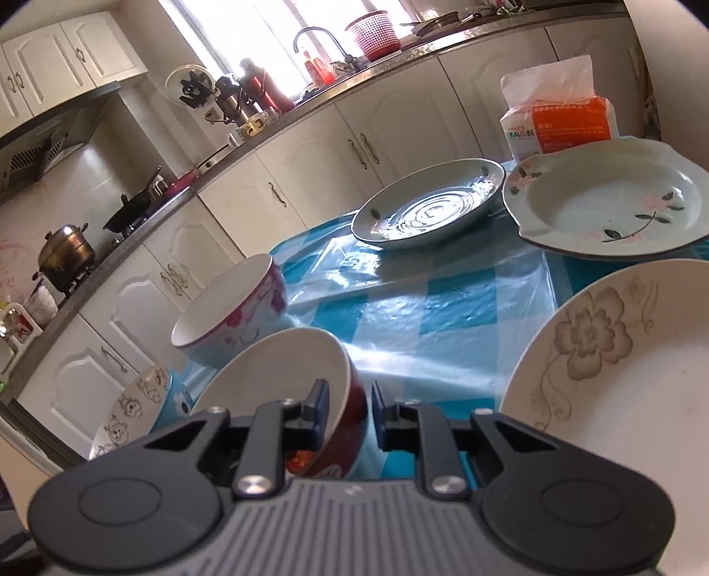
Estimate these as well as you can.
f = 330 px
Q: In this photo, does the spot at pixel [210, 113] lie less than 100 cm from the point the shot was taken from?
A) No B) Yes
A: A
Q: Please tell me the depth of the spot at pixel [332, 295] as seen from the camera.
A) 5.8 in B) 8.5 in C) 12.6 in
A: C
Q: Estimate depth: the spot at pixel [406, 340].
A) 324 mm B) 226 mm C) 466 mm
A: B
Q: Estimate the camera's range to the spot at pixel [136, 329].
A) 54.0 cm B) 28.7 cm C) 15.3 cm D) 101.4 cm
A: D
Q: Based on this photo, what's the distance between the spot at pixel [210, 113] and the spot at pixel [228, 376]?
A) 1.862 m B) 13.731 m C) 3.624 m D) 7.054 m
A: A
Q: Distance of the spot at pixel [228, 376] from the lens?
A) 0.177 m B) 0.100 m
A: A
